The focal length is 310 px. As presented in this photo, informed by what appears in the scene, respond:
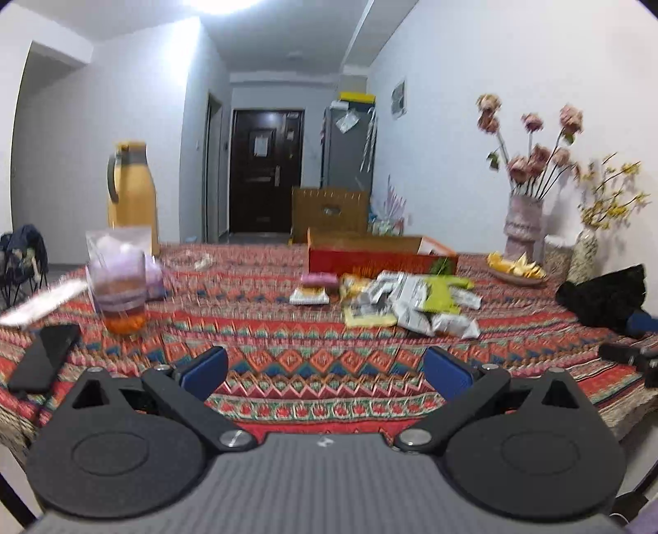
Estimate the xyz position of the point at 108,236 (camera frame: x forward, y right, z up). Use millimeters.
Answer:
(444, -387, 66)

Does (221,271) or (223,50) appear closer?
(221,271)

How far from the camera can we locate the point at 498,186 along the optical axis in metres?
1.144

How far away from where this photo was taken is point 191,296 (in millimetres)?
496

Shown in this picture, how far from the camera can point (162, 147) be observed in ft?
8.061

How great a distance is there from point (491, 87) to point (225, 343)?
1466mm

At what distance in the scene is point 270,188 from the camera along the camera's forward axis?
15.664ft

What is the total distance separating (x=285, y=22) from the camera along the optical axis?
245.1 centimetres

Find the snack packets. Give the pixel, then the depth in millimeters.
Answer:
(411,299), 458 millimeters

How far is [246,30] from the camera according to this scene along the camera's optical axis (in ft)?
8.449

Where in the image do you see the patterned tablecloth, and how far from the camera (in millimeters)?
(287, 341), 386 millimeters

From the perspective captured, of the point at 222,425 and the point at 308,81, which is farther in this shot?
the point at 308,81

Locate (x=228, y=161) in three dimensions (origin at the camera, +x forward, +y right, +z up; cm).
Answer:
(452.6, -157.3, 179.7)

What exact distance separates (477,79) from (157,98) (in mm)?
2743

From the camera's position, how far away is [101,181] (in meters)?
2.433

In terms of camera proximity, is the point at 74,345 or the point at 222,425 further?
the point at 74,345

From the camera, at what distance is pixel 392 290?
0.477 metres

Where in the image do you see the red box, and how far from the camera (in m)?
(370, 256), 0.606 m

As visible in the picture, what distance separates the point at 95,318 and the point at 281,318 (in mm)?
299

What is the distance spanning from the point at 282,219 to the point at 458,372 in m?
4.980
